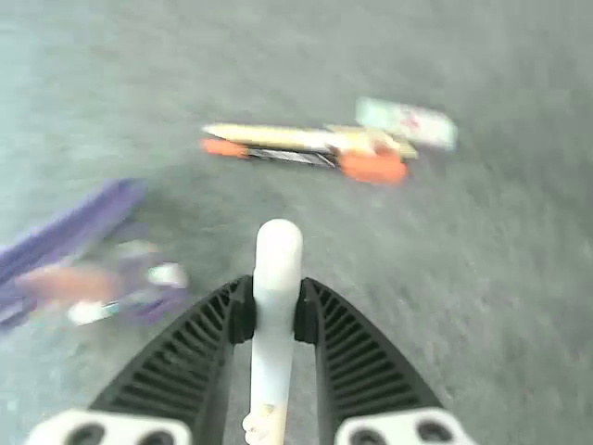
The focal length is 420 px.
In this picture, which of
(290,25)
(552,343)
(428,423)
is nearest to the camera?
(428,423)

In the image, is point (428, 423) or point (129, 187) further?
point (129, 187)

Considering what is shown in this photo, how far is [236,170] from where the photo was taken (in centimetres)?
31.2

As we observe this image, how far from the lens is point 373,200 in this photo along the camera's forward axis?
29.4cm

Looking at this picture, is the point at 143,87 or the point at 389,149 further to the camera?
the point at 143,87

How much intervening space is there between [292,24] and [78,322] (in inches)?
10.88

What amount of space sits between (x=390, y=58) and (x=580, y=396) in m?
0.254

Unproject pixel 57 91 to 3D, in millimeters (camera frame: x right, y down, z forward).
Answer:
(-201, -107, 341)

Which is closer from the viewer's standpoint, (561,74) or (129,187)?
(561,74)

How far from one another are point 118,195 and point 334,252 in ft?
0.566

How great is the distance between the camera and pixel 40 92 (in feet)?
1.127

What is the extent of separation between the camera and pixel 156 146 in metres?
0.324

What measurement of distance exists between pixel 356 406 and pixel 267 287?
47 millimetres

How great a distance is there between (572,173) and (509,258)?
6.9cm

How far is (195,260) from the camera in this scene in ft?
1.016

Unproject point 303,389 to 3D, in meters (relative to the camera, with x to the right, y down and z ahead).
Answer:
(-0.001, 0.114, 0.287)

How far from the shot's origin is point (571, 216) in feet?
0.894

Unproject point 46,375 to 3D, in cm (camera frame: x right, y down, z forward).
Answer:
(-19.6, 11.5, 31.8)

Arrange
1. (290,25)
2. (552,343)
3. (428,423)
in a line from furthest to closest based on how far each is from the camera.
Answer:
(290,25) → (552,343) → (428,423)

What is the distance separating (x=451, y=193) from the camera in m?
0.286

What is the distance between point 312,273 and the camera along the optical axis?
295 mm

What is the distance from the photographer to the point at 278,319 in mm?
127

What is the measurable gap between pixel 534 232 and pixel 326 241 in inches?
5.38
